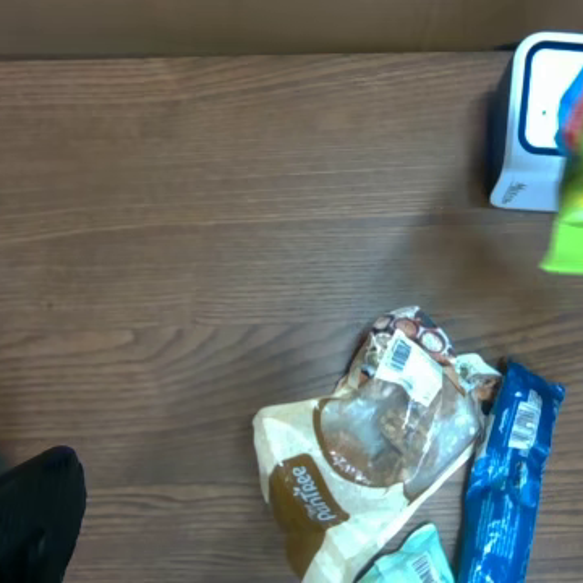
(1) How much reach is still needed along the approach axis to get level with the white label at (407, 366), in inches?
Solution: 10.6
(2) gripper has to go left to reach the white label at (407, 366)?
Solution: nope
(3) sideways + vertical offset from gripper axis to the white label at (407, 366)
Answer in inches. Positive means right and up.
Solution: (1.6, -6.2)
